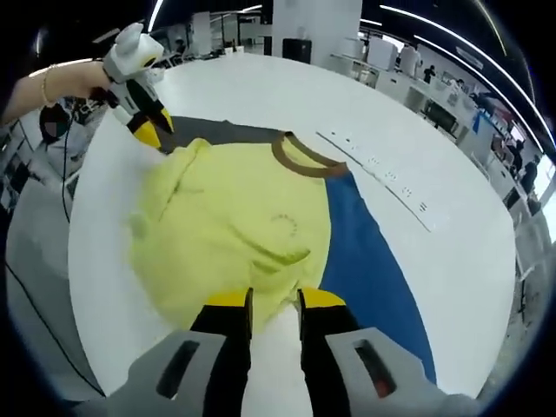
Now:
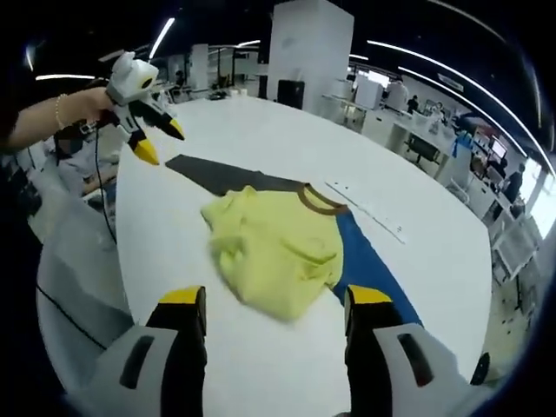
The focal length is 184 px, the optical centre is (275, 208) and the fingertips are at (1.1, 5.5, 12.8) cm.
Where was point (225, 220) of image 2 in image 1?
[158, 187]
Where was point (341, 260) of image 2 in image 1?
[325, 255]
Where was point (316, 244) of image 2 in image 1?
[284, 228]
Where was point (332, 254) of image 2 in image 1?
[304, 249]
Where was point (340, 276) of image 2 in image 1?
[319, 282]
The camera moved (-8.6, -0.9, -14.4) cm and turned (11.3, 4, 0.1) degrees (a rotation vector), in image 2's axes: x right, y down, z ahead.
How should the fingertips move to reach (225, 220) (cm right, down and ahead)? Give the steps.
Match in image 1: (158, 187)
Lens distortion: too large to triangulate
Depth by eye ≈ 37.0 cm
Right of the camera ≈ -10.3 cm
Down from the camera ≈ 2.4 cm
Offset = (right, down, depth) − fingertips = (-10.3, 2.4, 37.0) − (1.1, 5.5, 12.8) = (-11.4, -3.1, 24.2) cm
Between the fingers? no
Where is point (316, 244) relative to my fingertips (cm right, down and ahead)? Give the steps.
Match in image 1: (284, 228)
Lens distortion: small
With the camera's turn undone = (284, 228) rotated by (-11.3, -4, -0.1) degrees = (271, 266)
Parallax in x = 271 − 316 = -45 px
Pixels from centre = 271 − 275 = -4 px
Depth = (focal length × move right − pixels from centre × move ahead) / parallax = (184 × (-8.6) − (-4) × (-14.4)) / (-45) = (-1582.4 − 57.6) / (-45) = -1640 / (-45) = 36.4 cm
Right of the camera ≈ 8.4 cm
Down from the camera ≈ 7.4 cm
Offset = (right, down, depth) − fingertips = (8.4, 7.4, 36.4) − (1.1, 5.5, 12.8) = (7.3, 1.9, 23.6) cm
Between the fingers? no
